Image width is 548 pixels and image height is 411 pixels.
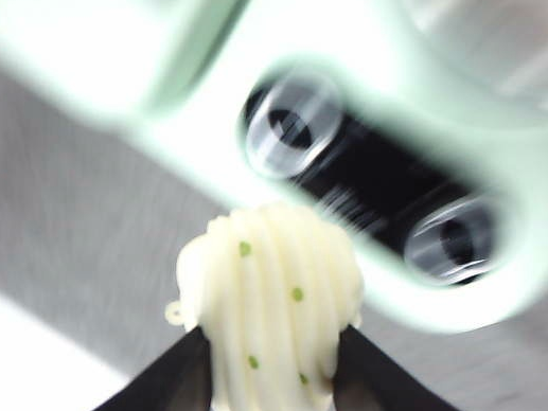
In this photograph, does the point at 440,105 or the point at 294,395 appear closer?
the point at 294,395

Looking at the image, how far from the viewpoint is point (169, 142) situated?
0.735 ft

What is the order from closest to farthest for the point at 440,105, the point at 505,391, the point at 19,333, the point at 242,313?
the point at 242,313, the point at 440,105, the point at 505,391, the point at 19,333

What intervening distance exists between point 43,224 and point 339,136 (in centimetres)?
19.6

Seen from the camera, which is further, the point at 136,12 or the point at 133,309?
the point at 133,309

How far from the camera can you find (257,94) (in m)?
0.205

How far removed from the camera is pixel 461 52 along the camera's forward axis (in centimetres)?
20.2

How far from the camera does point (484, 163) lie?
20.8 cm

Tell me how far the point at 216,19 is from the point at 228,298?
0.132m

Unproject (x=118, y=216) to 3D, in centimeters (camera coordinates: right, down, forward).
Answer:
(-9.5, 0.7, 29.0)

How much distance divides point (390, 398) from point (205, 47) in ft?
0.552

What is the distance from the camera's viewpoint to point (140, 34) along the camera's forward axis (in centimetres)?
18.4

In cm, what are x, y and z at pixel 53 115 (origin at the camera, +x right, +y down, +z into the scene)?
(-13.0, -5.3, 28.5)

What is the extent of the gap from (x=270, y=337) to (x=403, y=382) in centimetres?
3.4

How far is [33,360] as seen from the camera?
311 mm

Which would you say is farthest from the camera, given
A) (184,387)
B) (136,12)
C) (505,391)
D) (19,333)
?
(19,333)

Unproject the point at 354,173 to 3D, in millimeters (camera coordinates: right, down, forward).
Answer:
(36, -15, 215)

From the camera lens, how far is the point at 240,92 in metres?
0.215

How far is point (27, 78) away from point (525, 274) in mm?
286

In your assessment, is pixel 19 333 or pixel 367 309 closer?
pixel 367 309

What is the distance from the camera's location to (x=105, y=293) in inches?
11.78

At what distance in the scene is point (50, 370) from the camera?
311mm

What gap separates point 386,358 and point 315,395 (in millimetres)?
22
